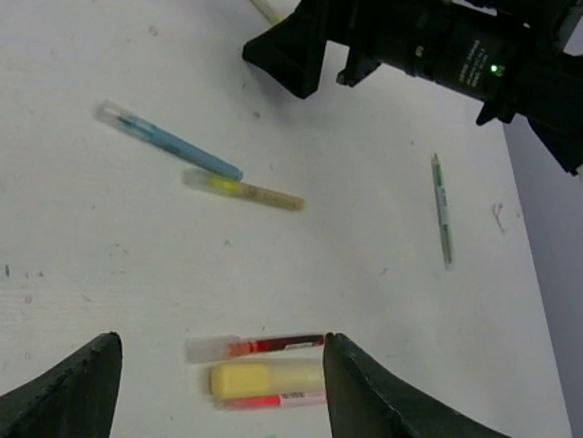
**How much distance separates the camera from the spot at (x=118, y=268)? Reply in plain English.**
The camera is separated from the spot at (x=118, y=268) by 32.5 cm.

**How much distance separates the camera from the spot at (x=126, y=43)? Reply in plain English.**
The camera is separated from the spot at (x=126, y=43) by 37.8 cm.

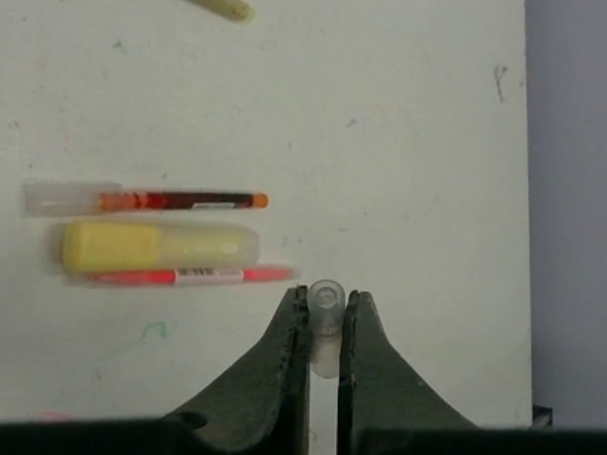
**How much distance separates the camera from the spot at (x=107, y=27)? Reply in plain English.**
The camera is separated from the spot at (x=107, y=27) by 29.7 cm.

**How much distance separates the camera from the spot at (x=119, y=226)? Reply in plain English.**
The camera is separated from the spot at (x=119, y=226) by 28.6 cm.

